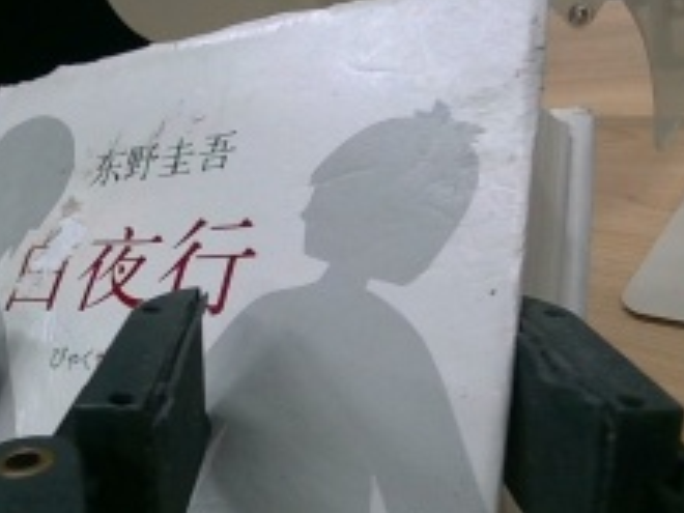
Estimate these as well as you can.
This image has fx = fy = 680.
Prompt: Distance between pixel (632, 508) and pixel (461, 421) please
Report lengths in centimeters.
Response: 2.2

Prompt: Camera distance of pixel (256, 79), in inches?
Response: 5.8

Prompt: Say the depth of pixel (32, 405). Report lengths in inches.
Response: 4.8

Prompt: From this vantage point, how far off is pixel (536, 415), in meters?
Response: 0.082

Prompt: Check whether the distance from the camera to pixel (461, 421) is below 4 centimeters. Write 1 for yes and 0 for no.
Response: 0

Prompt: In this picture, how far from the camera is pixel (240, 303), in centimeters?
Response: 10.7

